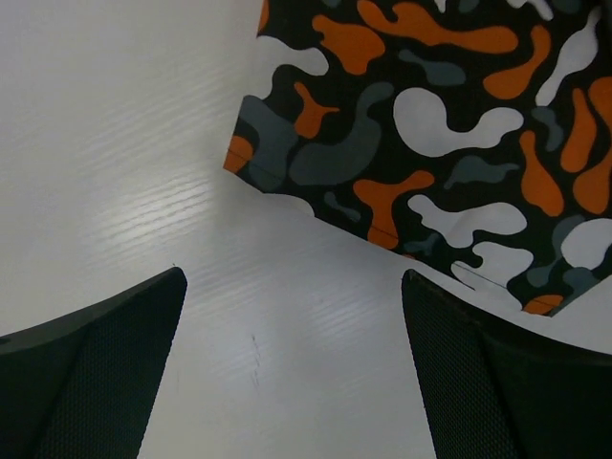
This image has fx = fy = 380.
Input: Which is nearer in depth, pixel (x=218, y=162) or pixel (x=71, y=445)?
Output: I'd say pixel (x=71, y=445).
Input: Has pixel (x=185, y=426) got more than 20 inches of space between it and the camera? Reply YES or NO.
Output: NO
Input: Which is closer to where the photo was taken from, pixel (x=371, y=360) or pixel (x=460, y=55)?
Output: Pixel (x=460, y=55) is nearer.
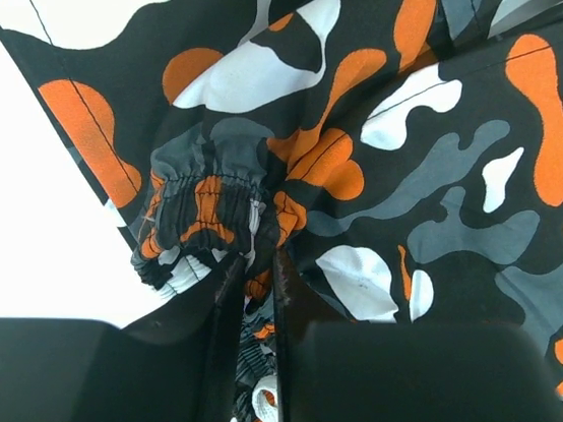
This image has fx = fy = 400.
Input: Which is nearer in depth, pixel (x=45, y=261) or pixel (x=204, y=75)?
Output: I'd say pixel (x=204, y=75).
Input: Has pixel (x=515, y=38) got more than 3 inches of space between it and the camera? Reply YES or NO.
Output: YES
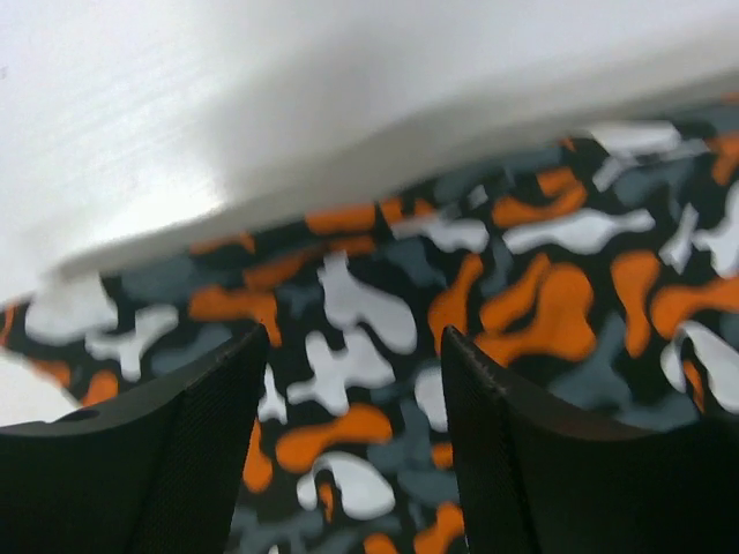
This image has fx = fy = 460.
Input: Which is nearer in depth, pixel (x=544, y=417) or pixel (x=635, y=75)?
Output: I'd say pixel (x=544, y=417).
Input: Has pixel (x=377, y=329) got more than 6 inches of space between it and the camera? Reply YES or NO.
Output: YES
